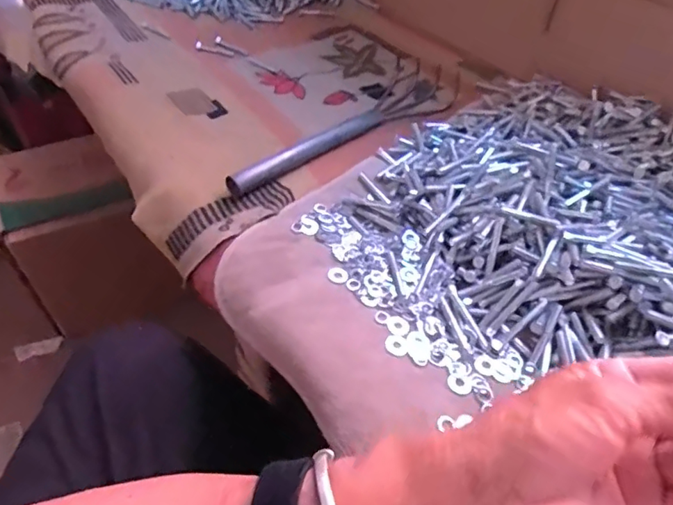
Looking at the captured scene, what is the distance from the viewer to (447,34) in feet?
3.304

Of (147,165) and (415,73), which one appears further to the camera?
(415,73)

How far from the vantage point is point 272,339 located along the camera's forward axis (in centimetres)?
41.1

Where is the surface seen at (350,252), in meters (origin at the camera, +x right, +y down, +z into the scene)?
(0.013, 0.000, 0.462)

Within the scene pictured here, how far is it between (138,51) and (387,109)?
33.8 centimetres

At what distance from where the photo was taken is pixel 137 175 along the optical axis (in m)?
0.533

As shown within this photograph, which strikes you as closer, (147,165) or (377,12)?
(147,165)

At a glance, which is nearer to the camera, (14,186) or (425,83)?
(425,83)

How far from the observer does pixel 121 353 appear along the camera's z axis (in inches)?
16.96

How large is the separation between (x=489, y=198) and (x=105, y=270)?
1.959ft

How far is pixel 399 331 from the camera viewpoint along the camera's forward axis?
411 millimetres

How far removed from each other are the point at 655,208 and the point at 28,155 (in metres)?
0.829

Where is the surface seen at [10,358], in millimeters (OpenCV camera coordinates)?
(-545, 177, 865)

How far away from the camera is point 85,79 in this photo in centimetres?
60.8

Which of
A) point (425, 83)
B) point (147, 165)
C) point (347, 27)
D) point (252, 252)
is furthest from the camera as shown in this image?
point (347, 27)

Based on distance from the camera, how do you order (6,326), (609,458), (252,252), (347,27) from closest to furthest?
(609,458) < (252,252) < (347,27) < (6,326)

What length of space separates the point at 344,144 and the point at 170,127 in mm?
191

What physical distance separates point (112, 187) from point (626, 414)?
0.725m

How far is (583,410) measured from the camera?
0.199 metres

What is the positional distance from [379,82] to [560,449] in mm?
549

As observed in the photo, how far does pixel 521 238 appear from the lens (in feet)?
1.428

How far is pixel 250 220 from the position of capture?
47.9cm

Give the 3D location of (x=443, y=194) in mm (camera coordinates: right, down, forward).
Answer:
(96, -52, 467)
